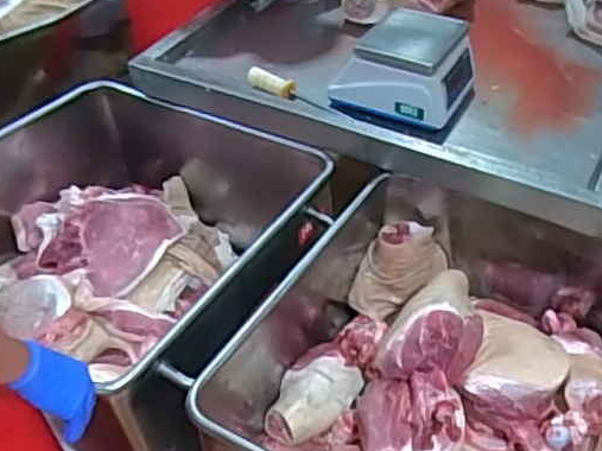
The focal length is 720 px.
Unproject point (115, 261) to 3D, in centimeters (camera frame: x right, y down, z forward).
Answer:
(-36.1, 7.1, 144.7)

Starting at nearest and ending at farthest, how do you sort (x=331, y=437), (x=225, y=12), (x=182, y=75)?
1. (x=331, y=437)
2. (x=182, y=75)
3. (x=225, y=12)

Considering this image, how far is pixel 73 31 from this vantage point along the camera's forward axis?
2039 millimetres

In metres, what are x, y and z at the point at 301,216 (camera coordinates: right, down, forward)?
(0.001, -0.016, 1.328)

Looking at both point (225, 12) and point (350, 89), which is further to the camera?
point (225, 12)

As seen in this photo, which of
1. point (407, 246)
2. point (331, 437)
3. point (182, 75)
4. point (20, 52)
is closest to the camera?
point (331, 437)

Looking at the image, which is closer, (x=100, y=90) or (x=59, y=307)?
(x=59, y=307)

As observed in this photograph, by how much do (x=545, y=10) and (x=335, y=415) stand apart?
1204mm

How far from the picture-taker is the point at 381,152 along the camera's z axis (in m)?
1.370

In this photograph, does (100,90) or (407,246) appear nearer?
(407,246)

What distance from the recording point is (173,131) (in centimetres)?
167.7

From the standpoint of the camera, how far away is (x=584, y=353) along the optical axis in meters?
1.198

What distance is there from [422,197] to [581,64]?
0.609m

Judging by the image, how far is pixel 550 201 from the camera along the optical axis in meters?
1.246

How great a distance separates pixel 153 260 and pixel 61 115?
1.335 ft

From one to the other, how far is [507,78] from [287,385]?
829 millimetres

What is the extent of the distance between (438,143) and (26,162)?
891mm

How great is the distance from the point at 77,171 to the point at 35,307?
395 millimetres

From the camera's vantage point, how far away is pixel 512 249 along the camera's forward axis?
4.756ft

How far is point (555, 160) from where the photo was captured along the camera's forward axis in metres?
1.346

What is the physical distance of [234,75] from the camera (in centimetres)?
153.3

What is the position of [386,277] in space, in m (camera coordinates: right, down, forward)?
(0.167, 0.101, 1.389)

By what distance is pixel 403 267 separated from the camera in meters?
1.379
